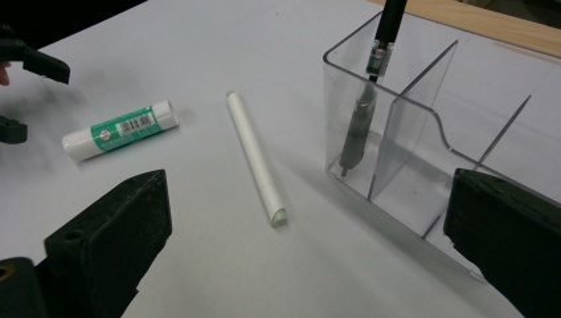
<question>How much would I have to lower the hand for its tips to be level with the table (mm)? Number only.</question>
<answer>95</answer>
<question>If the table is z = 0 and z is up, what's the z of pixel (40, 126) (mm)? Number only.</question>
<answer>0</answer>
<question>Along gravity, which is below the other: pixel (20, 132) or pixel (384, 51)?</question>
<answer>pixel (20, 132)</answer>
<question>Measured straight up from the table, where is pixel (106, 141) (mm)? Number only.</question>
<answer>17</answer>
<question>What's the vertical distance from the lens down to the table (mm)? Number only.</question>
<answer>190</answer>
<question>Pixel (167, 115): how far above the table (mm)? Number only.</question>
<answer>19</answer>
